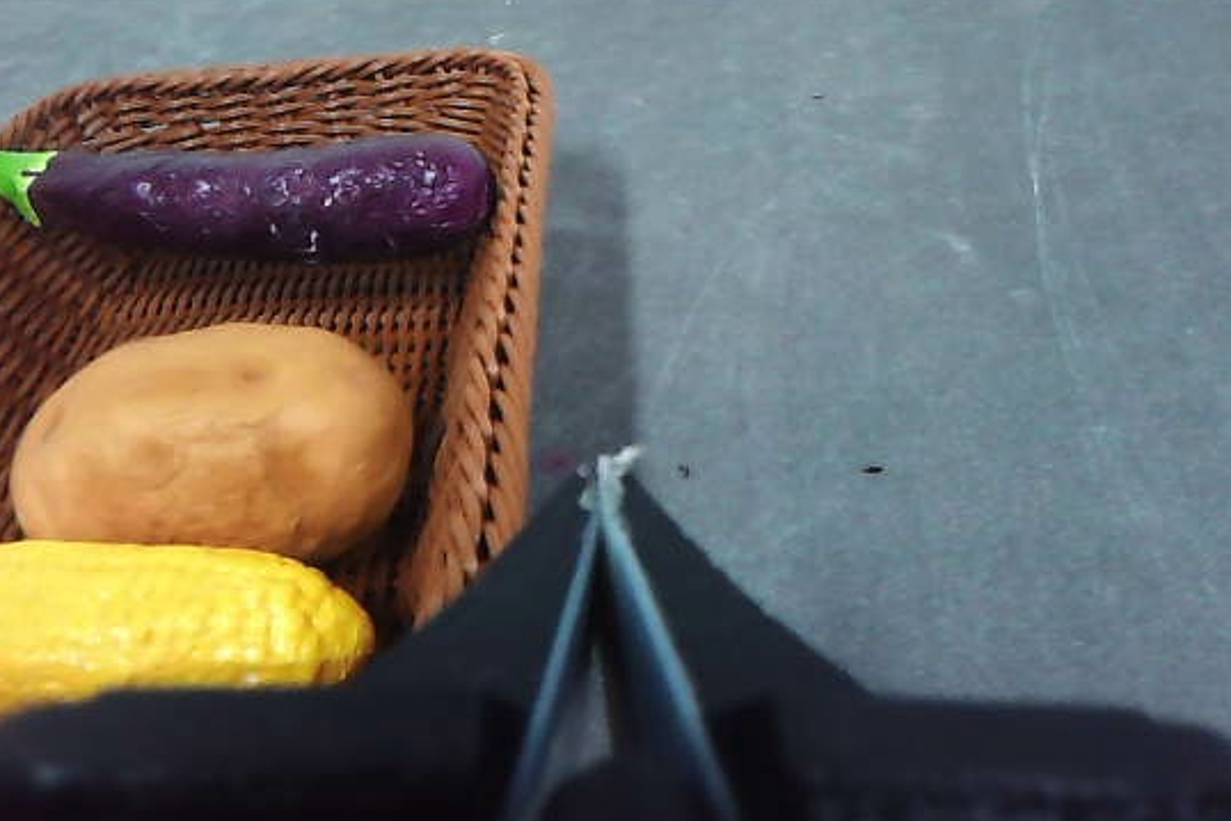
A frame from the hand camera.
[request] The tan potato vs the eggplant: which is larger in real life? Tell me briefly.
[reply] The eggplant, I'd say.
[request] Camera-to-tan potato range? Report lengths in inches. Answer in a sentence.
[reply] It's about 8.8 inches away.
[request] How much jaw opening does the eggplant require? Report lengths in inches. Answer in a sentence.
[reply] I'd say 1.3 inches.
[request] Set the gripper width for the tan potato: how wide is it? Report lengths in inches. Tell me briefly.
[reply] Around 2.0 inches, I'd say.
